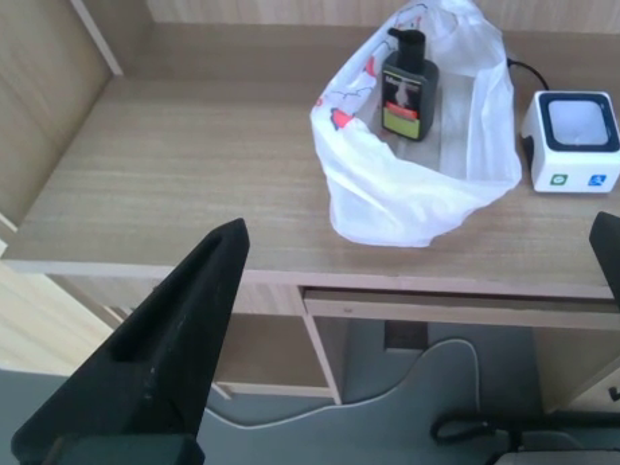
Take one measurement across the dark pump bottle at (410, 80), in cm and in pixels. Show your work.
True span ≈ 13.1 cm
Edges: (410, 30), (410, 137)
Span in pixels = 137 - 30 = 107 px
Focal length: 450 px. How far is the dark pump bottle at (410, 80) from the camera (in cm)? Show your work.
Distance = focal length × true span / span in pixels = 450 × 13.1 / 107 = 55.1 cm
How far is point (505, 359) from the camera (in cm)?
116.5
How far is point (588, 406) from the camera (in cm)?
95.5
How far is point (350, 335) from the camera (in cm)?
120.4
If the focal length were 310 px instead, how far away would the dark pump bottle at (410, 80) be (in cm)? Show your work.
Distance = focal length × true span / span in pixels = 310 × 13.1 / 107 = 38.0 cm
